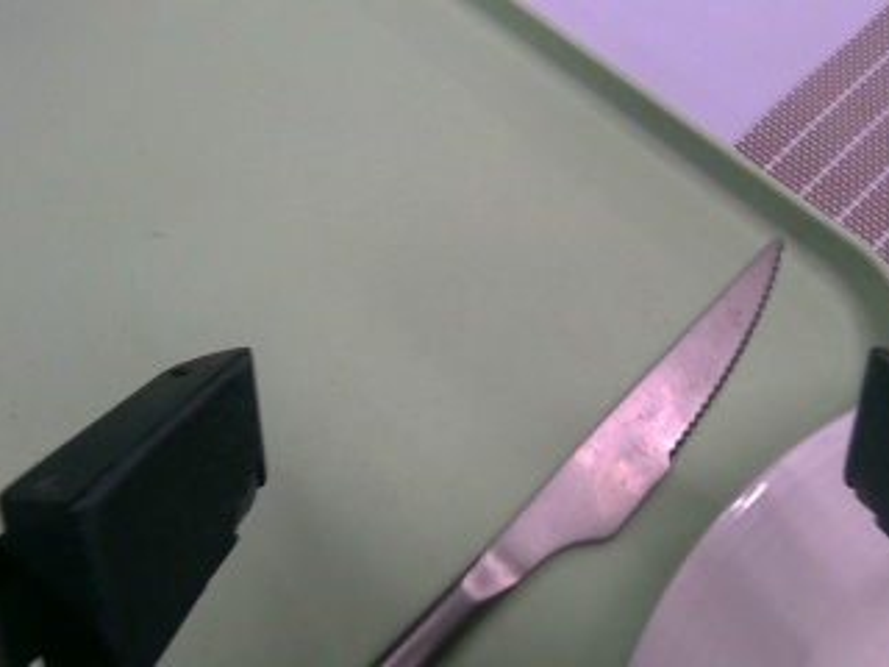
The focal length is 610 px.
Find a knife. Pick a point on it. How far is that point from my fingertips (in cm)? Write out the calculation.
Where the fingertips would meet: at (544, 368), depth ≈ 11.2 cm
Knife: at (632, 459), depth ≈ 15.7 cm
Ahead = object depth - fingertip depth = 15.7 - 11.2 = 4.5 cm
Right of the fingertips ≈ 2.6 cm
Down from the fingertips ≈ 2.7 cm
Straight-line distance = √(ahead² + right² + down²) = √(4.5² + 2.6² + 2.7²) = 5.9 cm
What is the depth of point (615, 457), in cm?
15.8
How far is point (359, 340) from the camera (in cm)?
17.8
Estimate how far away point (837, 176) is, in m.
0.181
